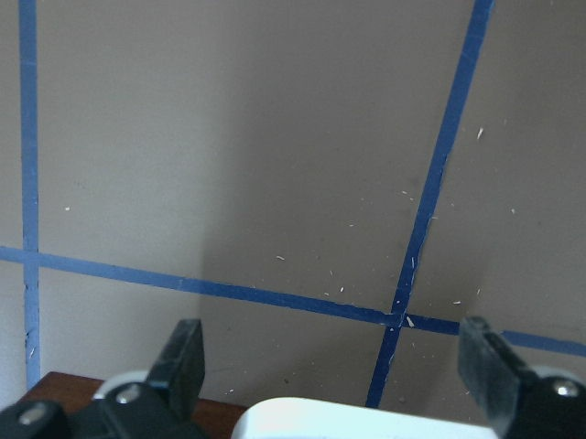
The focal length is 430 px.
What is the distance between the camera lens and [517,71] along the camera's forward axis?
0.233m

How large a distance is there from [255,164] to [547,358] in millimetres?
229

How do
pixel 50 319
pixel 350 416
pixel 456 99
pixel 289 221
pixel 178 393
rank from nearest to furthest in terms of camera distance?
1. pixel 178 393
2. pixel 350 416
3. pixel 456 99
4. pixel 289 221
5. pixel 50 319

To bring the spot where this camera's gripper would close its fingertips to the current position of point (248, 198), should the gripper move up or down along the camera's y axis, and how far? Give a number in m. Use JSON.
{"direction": "up", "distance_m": 0.051}

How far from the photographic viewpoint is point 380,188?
10.02 inches

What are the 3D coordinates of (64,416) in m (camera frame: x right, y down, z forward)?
(-0.053, 0.044, 0.095)

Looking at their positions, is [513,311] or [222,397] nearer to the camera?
[513,311]

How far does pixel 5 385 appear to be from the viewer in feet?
1.005

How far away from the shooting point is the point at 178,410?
0.380 ft

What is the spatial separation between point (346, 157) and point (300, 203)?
0.127 ft

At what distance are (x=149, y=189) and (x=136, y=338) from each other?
10.6cm

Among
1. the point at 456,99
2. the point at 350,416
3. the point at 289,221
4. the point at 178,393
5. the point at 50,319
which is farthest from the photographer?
the point at 50,319

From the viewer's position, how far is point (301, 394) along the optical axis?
298 millimetres

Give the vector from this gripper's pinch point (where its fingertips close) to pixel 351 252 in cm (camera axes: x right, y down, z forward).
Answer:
(2.0, -1.7, 10.7)

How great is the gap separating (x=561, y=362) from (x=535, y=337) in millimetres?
28

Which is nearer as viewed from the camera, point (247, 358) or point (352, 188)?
point (352, 188)

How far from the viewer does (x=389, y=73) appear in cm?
23.6

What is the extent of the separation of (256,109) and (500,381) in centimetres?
18.5

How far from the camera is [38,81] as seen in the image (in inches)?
9.60

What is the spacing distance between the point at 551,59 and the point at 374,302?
0.171 metres

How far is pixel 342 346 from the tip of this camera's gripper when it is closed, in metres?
0.136

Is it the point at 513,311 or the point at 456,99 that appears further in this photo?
the point at 513,311

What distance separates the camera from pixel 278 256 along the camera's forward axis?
269mm

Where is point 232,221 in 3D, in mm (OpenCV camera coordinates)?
(-42, 2, 264)

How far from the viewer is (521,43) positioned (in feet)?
0.750

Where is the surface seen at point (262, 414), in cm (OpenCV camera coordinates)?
(-1.3, 6.7, 14.6)

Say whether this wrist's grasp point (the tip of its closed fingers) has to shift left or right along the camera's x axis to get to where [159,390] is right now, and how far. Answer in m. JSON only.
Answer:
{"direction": "left", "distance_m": 0.046}
